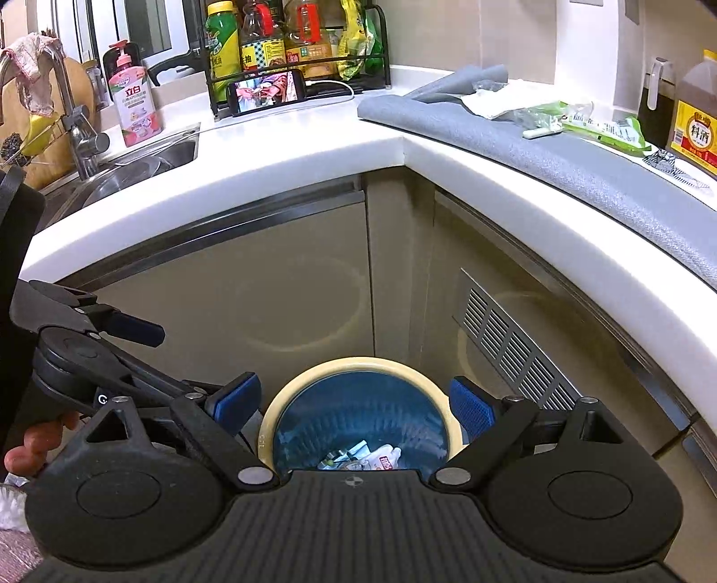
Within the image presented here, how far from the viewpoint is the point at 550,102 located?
1.170 ft

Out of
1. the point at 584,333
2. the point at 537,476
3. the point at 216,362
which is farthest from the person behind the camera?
the point at 216,362

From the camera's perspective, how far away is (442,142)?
0.331m

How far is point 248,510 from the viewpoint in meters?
0.047

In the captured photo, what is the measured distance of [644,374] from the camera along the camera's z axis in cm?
17.1

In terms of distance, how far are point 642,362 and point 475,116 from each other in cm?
39.4

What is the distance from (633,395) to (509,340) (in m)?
0.158

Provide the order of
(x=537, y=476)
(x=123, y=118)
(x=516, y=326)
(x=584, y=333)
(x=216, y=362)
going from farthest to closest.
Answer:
(x=123, y=118) > (x=216, y=362) > (x=516, y=326) > (x=584, y=333) > (x=537, y=476)

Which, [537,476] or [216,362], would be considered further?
[216,362]

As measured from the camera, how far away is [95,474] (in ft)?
0.148

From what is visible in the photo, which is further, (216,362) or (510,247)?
(216,362)

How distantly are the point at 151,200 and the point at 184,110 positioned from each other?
57.6 centimetres

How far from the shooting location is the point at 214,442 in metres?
0.067

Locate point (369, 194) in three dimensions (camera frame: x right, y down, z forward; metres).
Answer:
(0.012, -0.132, 0.406)

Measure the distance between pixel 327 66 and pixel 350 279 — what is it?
0.504 metres

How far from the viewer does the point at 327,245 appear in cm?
42.9

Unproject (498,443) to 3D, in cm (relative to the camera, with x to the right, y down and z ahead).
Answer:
(3.2, 3.3, 6.9)

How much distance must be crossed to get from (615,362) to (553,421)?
18.4 cm

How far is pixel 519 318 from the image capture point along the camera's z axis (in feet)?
1.015

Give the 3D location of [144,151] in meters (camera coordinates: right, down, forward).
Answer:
(-0.456, -0.315, 0.556)

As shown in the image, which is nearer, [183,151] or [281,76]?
[183,151]

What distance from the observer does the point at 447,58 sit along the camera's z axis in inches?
19.96

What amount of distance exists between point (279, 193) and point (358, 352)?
1.046 ft
